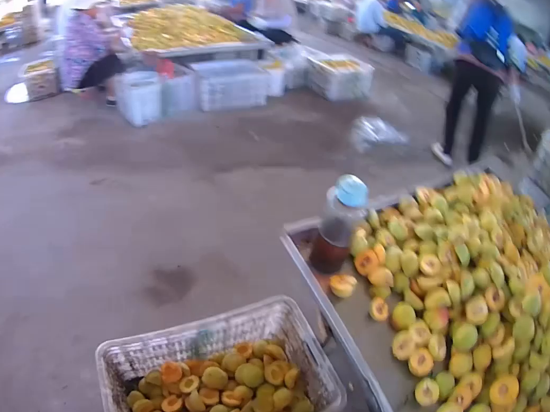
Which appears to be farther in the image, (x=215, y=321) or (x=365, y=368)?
(x=215, y=321)

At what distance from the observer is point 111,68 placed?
2.104 meters

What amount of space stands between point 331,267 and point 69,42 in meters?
2.576

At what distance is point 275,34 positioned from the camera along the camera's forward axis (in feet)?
9.336

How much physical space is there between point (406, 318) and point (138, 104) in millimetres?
2012

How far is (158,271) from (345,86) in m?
2.196

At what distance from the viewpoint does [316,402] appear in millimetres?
795

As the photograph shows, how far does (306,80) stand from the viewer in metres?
2.794

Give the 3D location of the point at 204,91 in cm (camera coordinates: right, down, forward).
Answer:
(-48.7, -82.8, 220.9)

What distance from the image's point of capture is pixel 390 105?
2644mm

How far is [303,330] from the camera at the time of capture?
0.833 metres

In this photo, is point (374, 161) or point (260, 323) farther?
point (374, 161)

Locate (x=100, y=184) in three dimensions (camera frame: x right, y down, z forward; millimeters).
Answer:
(-880, -97, 1476)

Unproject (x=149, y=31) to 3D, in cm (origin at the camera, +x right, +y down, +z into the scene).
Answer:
(-101.7, -149.7, 234.0)

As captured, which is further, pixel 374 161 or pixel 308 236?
pixel 374 161

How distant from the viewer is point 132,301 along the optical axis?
1.080 metres

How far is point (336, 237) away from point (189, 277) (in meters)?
0.697

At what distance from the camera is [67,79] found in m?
2.089

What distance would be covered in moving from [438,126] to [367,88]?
75.9 cm

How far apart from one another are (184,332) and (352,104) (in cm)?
237.1

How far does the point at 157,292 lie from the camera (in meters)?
1.129

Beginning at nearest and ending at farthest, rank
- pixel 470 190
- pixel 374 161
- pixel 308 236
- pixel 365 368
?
1. pixel 365 368
2. pixel 308 236
3. pixel 470 190
4. pixel 374 161

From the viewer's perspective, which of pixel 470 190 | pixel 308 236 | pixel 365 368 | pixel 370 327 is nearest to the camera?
pixel 365 368
